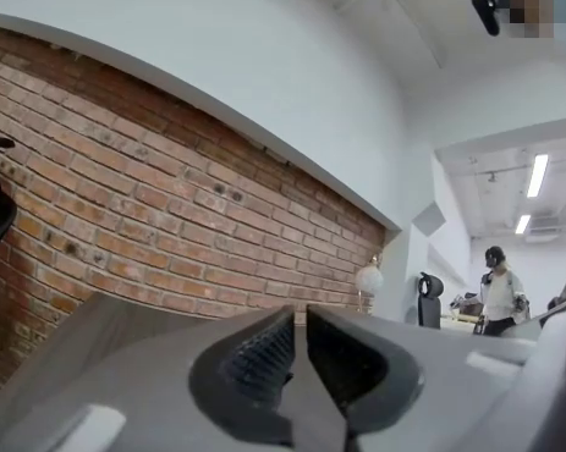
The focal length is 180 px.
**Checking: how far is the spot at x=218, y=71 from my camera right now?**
Somewhere near 19.2 in.

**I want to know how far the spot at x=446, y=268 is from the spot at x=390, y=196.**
roughly 86.8 in

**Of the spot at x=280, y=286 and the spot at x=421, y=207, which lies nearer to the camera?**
Should be the spot at x=280, y=286.

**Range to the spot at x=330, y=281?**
It's roughly 35.3 in from the lens.

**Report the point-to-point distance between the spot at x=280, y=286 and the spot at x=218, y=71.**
About 32.7 in, straight-line.

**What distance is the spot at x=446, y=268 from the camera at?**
Somewhere near 83.5 in.

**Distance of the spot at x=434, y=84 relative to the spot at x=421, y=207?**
I get 54.6 in.

